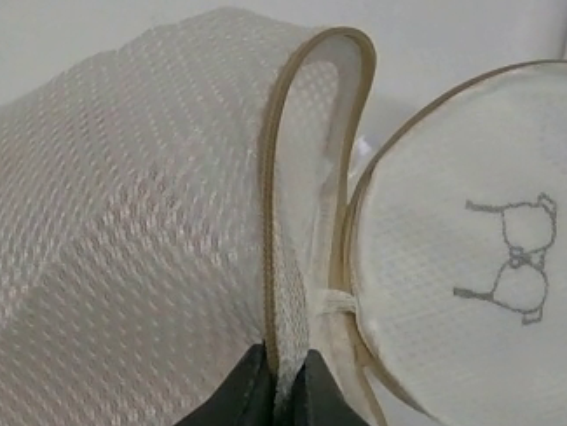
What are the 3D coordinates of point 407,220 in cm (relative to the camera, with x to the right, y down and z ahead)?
(4.0, 0.3, 21.9)

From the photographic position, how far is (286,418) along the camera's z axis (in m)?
0.099

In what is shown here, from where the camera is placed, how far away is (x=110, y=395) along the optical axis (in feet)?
0.554

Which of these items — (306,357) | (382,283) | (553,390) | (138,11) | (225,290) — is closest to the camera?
(306,357)

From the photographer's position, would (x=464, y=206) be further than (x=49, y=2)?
No

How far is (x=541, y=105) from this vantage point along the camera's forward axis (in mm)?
231

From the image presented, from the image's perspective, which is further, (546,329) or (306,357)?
(546,329)

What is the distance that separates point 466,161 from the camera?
0.228 metres

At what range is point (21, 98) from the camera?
30.9cm

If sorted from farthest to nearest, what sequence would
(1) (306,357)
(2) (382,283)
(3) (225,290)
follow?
(2) (382,283) > (3) (225,290) > (1) (306,357)

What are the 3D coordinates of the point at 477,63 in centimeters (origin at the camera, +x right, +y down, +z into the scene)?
(14.4, -11.0, 51.2)

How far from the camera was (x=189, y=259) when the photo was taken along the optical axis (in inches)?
6.21

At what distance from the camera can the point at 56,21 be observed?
0.331 metres

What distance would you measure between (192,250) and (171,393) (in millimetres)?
36

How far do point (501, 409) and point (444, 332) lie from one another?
0.036 meters

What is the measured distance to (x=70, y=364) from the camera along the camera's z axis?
0.172m

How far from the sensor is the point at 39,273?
0.568 feet

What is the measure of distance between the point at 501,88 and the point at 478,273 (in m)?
0.062

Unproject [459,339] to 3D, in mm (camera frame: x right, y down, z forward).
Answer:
(61, 44, 230)

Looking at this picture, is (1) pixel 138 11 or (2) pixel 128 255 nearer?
(2) pixel 128 255

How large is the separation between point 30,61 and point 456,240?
20.9 centimetres

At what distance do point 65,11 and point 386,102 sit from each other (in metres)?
0.203

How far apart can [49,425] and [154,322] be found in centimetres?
4.3
